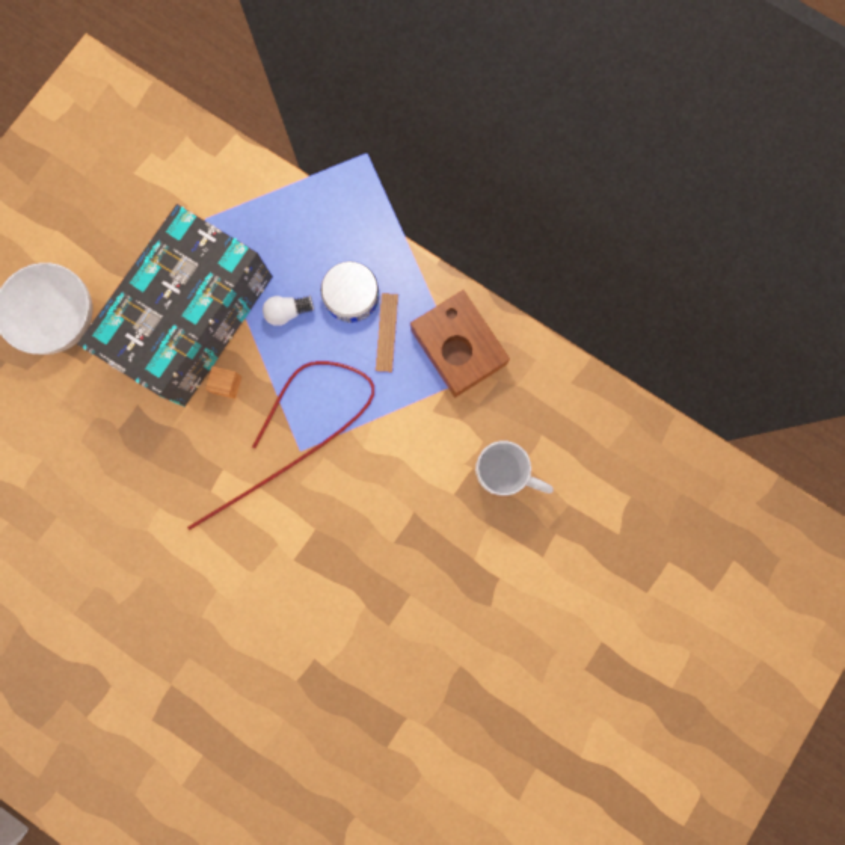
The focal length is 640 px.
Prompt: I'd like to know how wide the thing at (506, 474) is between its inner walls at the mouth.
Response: approx. 6.9 centimeters

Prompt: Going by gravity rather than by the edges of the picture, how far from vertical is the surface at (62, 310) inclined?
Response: approx. 90 degrees

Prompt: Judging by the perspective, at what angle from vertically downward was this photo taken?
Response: approx. 8 degrees

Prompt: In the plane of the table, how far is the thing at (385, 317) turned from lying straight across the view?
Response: approx. 86 degrees

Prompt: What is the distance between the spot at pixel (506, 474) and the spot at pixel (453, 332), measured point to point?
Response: approx. 21.7 centimeters

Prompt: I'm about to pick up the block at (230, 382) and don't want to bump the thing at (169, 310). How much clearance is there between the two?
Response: approx. 1.2 centimeters

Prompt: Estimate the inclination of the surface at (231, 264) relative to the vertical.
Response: approx. 90 degrees

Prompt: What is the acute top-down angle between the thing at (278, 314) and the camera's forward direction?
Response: approx. 75 degrees

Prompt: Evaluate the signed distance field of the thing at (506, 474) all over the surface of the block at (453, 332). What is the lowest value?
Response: approx. 8.8 centimeters

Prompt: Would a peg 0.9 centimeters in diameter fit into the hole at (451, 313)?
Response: yes

